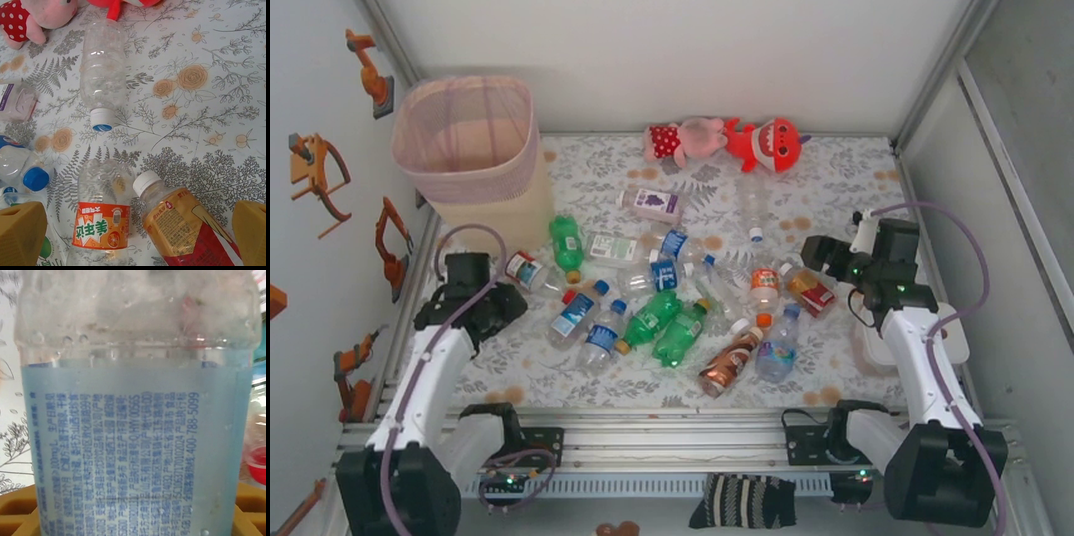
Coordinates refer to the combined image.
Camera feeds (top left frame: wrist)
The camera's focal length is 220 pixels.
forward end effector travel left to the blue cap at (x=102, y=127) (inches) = 7.2
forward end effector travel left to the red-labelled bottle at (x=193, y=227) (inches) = 2.2
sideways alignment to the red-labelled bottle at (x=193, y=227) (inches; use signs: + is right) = +1.7
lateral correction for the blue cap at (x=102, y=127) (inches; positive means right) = -1.8
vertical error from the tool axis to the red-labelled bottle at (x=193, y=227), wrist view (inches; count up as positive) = -3.0
